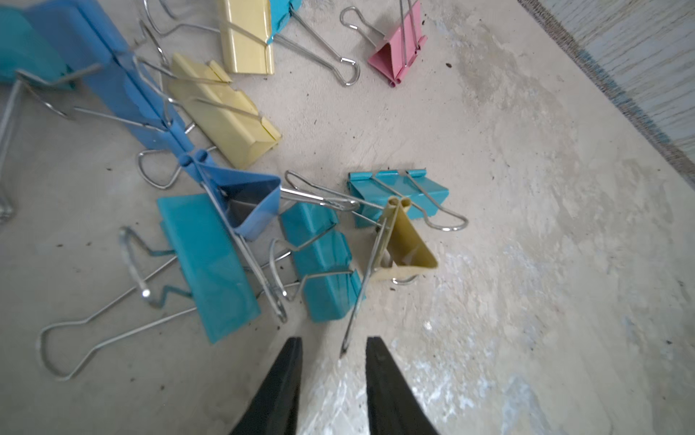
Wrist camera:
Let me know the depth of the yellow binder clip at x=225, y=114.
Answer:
About 10.3 centimeters
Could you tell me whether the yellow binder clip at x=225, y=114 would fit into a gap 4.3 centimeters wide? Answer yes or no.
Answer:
Yes
